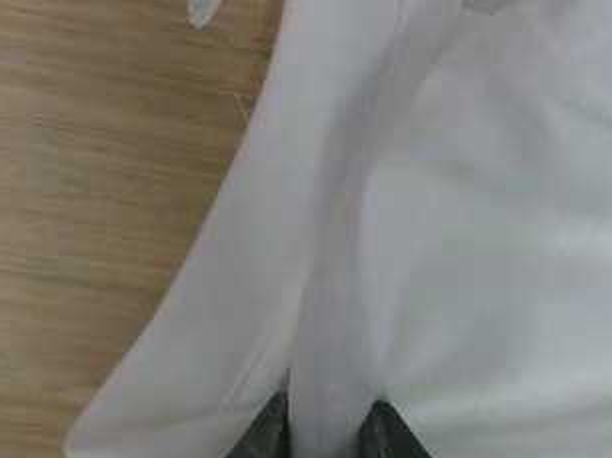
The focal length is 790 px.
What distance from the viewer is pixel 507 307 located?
0.14m

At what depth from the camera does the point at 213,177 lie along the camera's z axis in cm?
13.8

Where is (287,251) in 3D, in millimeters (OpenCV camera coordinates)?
(-3, 4, 140)

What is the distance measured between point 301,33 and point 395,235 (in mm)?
37

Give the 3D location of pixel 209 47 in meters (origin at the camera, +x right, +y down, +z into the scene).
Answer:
(-0.015, -0.029, 0.132)

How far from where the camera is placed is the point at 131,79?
133 millimetres

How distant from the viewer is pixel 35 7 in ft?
0.43

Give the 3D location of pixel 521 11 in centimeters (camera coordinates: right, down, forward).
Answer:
(3.5, -3.5, 12.9)

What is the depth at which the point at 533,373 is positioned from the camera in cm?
14.5

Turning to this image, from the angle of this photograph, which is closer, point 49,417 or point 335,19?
point 335,19

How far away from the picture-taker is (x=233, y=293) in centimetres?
14.2

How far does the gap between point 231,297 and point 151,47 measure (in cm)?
4.4

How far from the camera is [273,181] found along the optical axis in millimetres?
137

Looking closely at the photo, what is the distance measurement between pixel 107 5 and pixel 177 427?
0.07m

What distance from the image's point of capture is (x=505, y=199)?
0.449 feet

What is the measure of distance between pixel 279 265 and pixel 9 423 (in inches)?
2.42

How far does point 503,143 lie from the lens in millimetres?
133

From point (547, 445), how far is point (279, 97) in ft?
0.28
